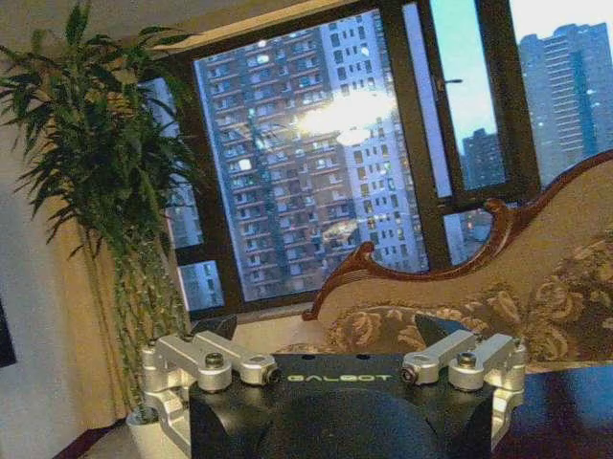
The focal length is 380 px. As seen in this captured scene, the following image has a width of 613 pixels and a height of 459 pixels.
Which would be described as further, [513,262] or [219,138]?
[219,138]

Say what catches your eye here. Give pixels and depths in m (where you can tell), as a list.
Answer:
- window (326, 143)
- tall leafy plant (106, 163): 1.469 m

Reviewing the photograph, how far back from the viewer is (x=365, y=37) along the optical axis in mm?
2237

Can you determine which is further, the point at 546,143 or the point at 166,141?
the point at 546,143

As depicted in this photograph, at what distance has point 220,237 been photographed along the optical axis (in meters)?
2.453

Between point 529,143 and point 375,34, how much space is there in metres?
1.095

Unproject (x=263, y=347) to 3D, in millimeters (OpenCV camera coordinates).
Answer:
(-279, 721, 2379)

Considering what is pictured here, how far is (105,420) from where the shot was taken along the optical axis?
2.086 metres

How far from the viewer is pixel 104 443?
2.103 metres

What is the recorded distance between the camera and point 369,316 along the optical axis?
1380 millimetres

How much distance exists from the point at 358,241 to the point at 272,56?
125.2cm

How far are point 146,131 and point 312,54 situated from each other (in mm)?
1210

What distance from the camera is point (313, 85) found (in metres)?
2.298

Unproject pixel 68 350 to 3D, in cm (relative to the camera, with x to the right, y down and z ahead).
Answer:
(-130.6, 64.0, 204.2)

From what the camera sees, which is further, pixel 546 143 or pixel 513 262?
pixel 546 143

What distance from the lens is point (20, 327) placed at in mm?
1810

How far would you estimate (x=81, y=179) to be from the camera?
1412 millimetres

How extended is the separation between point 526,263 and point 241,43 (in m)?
1.977
